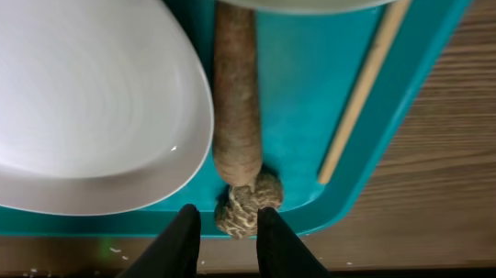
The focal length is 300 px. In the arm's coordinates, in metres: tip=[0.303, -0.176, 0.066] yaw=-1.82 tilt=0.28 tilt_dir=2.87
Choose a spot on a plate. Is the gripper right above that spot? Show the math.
Plate: pixel (74, 103)
Where the gripper would land: (229, 113)
Error right in the image ≈ -0.081 m
Error up in the image ≈ -0.011 m, after correcting for the viewing angle (in raw pixels, the point is above the landing spot)
Image right, in the arm's axes = (cos(yaw), sin(yaw)) = (cos(-1.82), sin(-1.82)) = (-0.247, -0.969)
Image up, in the arm's axes = (-sin(yaw), cos(yaw)) = (0.969, -0.247)
Move = error right × image right + error up × image up = -0.081 × (-0.247, -0.969) + (-0.011) × (0.969, -0.247) = (0.009, 0.081) m
New position = tip + move = (0.303, -0.176) + (0.009, 0.081) = (0.312, -0.095) m
Distance to move = √(0.009² + 0.081²) = 0.081 m
Lined up (within 0.02 m)? 0.081 ≥ 0.02, so no
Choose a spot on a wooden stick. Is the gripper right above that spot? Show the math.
Wooden stick: pixel (397, 8)
Where the gripper would land: (229, 113)
Error right in the image ≈ 0.066 m
Error up in the image ≈ 0.041 m
Image right, in the arm's axes = (cos(yaw), sin(yaw)) = (cos(-1.82), sin(-1.82)) = (-0.247, -0.969)
Image up, in the arm's axes = (-sin(yaw), cos(yaw)) = (0.969, -0.247)
Move = error right × image right + error up × image up = 0.066 × (-0.247, -0.969) + 0.041 × (0.969, -0.247) = (0.023, -0.074) m
New position = tip + move = (0.303, -0.176) + (0.023, -0.074) = (0.326, -0.250) m
Distance to move = √(0.023² + (-0.074)²) = 0.077 m
Lined up (within 0.02 m)? 0.077 ≥ 0.02, so no
